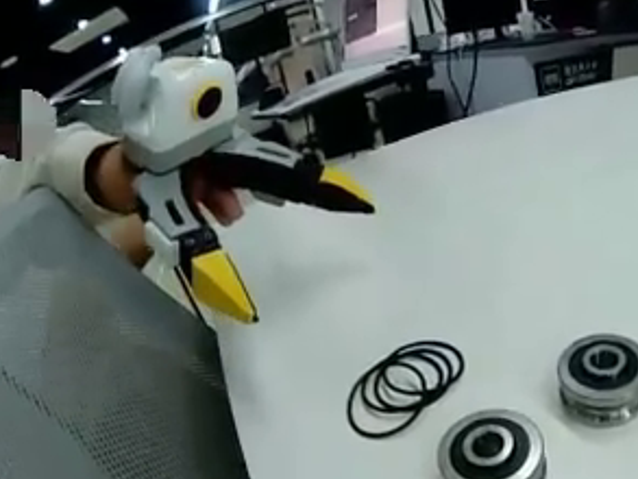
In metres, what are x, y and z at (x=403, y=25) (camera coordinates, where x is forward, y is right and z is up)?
(0.749, 0.117, 0.381)

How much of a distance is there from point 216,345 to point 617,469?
0.310m

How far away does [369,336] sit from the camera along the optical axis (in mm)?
277

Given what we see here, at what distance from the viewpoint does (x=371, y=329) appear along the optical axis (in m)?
0.283

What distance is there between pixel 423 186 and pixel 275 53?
3.615m

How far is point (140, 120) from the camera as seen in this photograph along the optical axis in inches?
10.98

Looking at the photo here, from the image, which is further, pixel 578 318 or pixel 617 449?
pixel 578 318

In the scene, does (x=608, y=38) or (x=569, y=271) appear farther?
(x=608, y=38)

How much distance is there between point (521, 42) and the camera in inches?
81.26

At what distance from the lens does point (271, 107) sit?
2.997 feet

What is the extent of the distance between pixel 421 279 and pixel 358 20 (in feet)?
2.588

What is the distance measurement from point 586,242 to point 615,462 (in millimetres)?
182

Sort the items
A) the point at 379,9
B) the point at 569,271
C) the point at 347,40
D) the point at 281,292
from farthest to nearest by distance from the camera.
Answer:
the point at 347,40 → the point at 379,9 → the point at 281,292 → the point at 569,271

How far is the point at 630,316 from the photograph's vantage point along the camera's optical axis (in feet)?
0.653

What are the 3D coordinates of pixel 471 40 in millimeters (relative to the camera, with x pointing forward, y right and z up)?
(2570, 824, 1263)

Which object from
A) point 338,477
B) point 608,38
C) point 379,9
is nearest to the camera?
point 338,477

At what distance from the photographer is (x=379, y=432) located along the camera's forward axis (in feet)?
0.671

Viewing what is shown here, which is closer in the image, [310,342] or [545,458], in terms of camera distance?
[545,458]

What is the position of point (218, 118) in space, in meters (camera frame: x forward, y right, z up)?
(0.296, -0.070, 0.080)

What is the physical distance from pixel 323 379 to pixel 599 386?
0.155 m

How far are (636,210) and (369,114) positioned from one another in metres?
3.558

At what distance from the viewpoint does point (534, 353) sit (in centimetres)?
20.6

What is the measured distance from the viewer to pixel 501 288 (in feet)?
0.878
